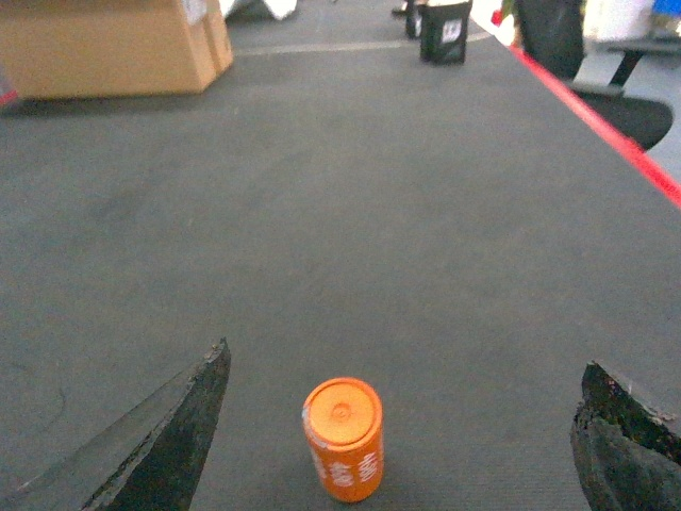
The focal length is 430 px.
**What's the camera's distance to the spot at pixel (x=469, y=106)?
[A] 33 inches
[B] 68 inches
[C] 16 inches**
A

**In terms of distance to the camera, which is greater: the spot at pixel (x=537, y=320) or the spot at pixel (x=220, y=218)?
[A] the spot at pixel (x=537, y=320)
[B] the spot at pixel (x=220, y=218)**
B

**Could you estimate how far the spot at pixel (x=432, y=297) is from the camera?
[A] 30 inches
[B] 97 inches
[C] 17 inches
[D] 54 inches**
C

**Depth-wise, the spot at pixel (x=268, y=306) or the spot at pixel (x=600, y=408): which comes first?
[A] the spot at pixel (x=268, y=306)
[B] the spot at pixel (x=600, y=408)**
B

**How far does the spot at pixel (x=231, y=476) sit from the spot at pixel (x=432, y=297)?
[A] 5 inches
[B] 9 inches**
B

**Checking: how far is the spot at pixel (x=231, y=476) from my camera right now?
[A] 41 inches
[B] 22 inches
[C] 12 inches
[D] 76 inches**
C

**Next, the distance between the spot at pixel (x=469, y=106) and the spot at pixel (x=600, y=408).
[A] 16 inches
[B] 33 inches**
B

